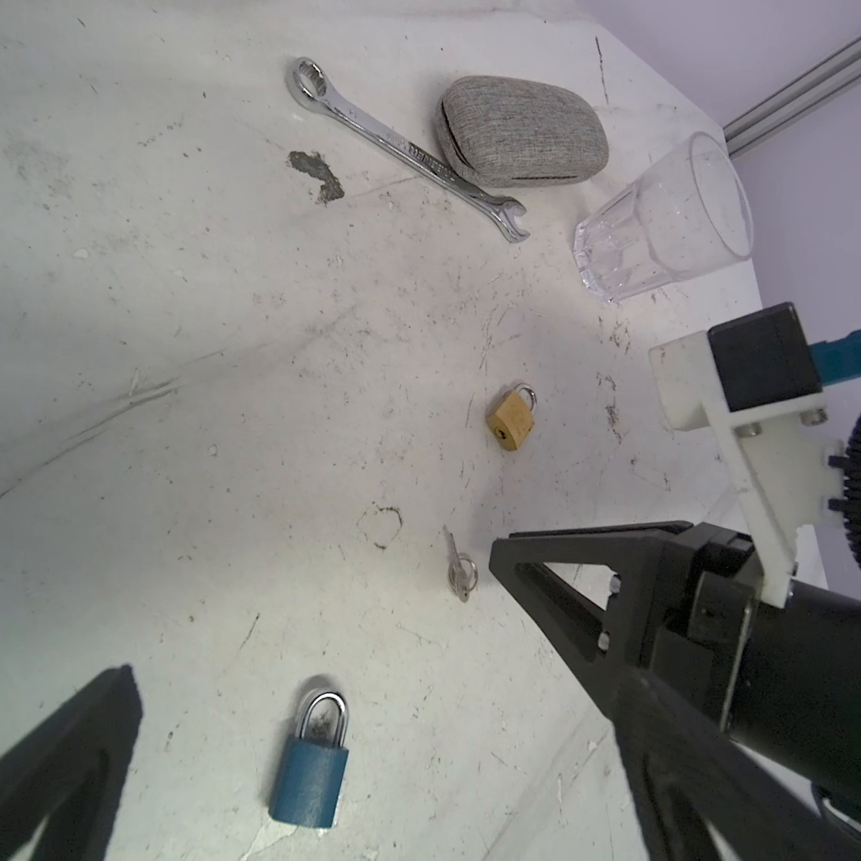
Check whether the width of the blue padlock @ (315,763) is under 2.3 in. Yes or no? Yes.
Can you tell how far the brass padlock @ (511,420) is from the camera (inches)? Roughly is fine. Close to 11 in.
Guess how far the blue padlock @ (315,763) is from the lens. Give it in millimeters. The blue padlock @ (315,763) sits about 180 mm away.
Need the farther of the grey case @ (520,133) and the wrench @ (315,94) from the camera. The grey case is more distant.
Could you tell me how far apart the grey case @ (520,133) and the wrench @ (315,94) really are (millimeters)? Around 126 mm.
